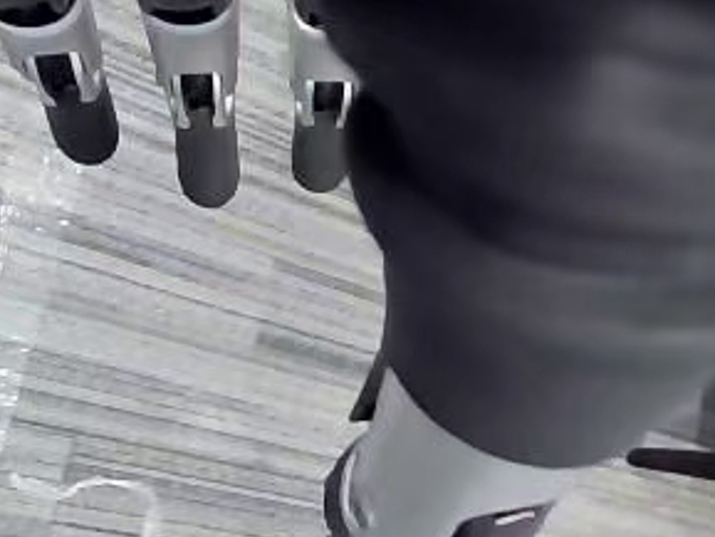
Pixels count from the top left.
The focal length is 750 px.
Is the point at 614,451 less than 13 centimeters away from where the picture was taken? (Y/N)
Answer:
Y
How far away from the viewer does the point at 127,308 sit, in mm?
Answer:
619
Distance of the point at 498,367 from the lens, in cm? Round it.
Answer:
8
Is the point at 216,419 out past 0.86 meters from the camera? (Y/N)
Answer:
N
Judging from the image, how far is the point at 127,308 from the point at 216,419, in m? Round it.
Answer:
0.13
